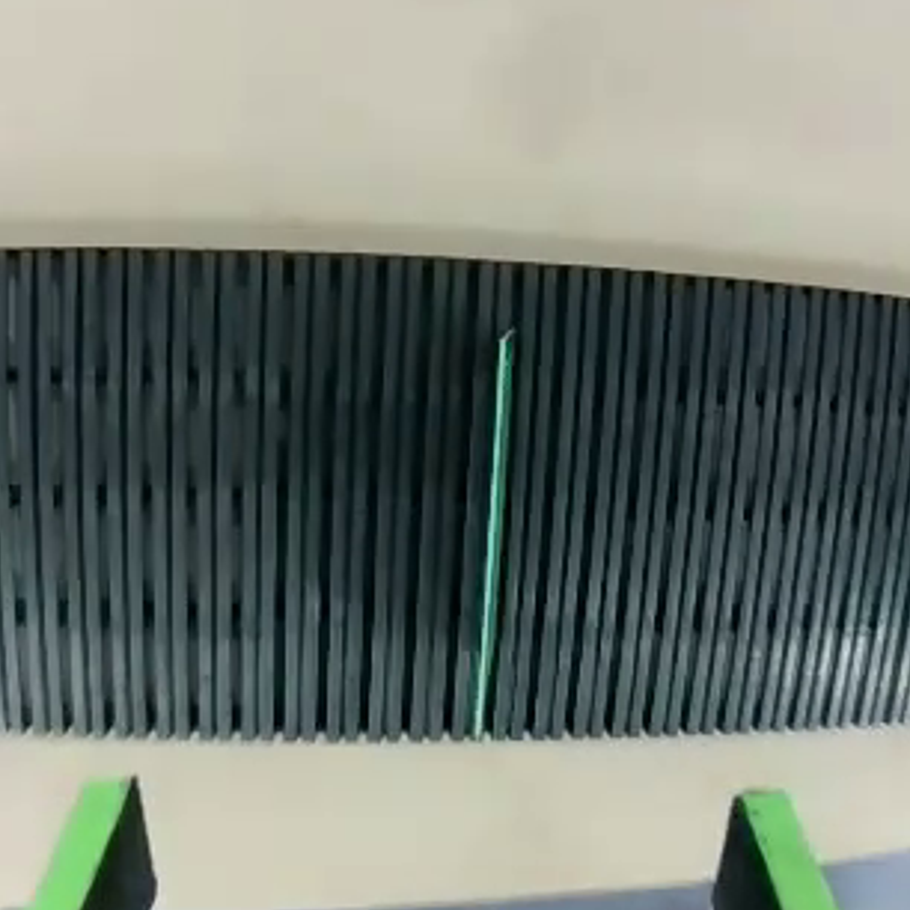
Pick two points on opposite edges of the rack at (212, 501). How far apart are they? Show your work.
Physical size ≈ 17.5 cm
Opposite edges: (449, 259), (457, 738)
Size in the image = √((457 − 449)² + (738 − 259)²) = 479 px
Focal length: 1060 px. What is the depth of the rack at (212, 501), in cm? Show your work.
Depth = focal length × physical size / size in the image = 1060 × 17.5 / 479 = 38.7 cm
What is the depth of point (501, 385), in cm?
36.6
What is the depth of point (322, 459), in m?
0.369
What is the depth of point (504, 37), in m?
0.363
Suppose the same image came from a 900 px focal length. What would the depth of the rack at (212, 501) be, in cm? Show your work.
Depth = focal length × physical size / size in the image = 900 × 17.5 / 479 = 32.9 cm
